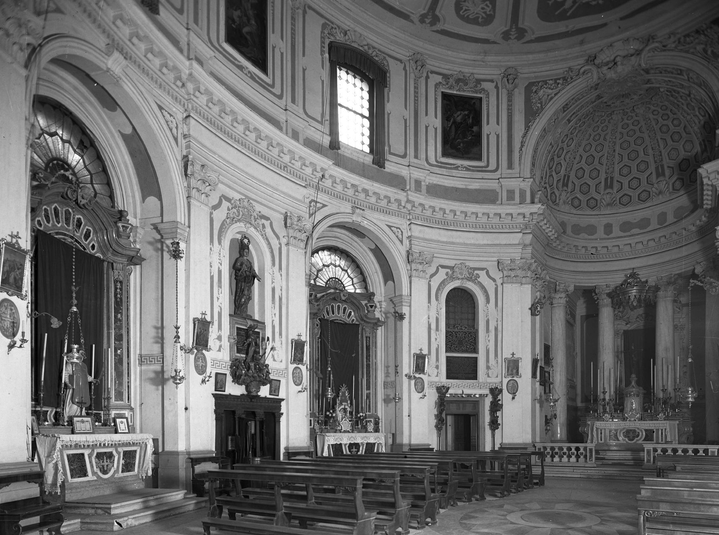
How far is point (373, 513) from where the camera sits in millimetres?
9639

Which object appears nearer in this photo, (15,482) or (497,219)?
(15,482)

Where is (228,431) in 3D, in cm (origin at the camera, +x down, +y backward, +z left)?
(332, -1483, 265)

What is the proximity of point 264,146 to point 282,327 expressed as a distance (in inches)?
164

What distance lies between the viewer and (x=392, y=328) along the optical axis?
21530mm

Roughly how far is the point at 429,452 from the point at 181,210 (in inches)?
328

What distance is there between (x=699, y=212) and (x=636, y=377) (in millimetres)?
6219

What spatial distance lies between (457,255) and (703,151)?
8.46 metres

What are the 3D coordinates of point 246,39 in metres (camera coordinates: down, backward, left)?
(-5.14, -16.32, 2.54)

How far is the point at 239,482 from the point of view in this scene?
1027cm

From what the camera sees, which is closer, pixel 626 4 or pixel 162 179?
pixel 162 179

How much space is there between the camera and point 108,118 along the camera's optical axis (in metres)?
13.3

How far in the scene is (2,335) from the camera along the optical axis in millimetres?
8655

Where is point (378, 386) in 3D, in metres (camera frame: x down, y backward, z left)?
(3.43, -21.22, -0.56)

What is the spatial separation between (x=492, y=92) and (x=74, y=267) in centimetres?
1525

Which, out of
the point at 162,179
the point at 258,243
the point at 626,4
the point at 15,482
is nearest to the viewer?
the point at 15,482

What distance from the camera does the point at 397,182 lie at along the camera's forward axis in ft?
70.7

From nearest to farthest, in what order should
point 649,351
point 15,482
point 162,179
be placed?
point 15,482, point 162,179, point 649,351

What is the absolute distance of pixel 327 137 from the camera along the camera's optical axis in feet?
63.3

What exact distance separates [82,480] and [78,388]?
149 centimetres

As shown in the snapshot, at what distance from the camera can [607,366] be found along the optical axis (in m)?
25.1

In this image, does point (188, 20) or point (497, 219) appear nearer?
point (188, 20)

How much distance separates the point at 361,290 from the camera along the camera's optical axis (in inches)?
855
